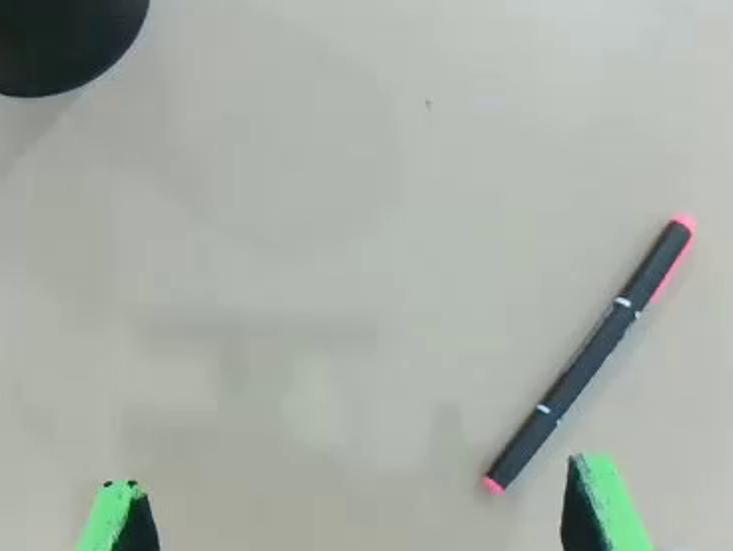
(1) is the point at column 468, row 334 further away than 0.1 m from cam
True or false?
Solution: true
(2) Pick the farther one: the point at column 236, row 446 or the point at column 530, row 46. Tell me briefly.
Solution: the point at column 530, row 46
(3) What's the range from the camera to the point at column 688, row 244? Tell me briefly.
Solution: The point at column 688, row 244 sits about 0.273 m away.
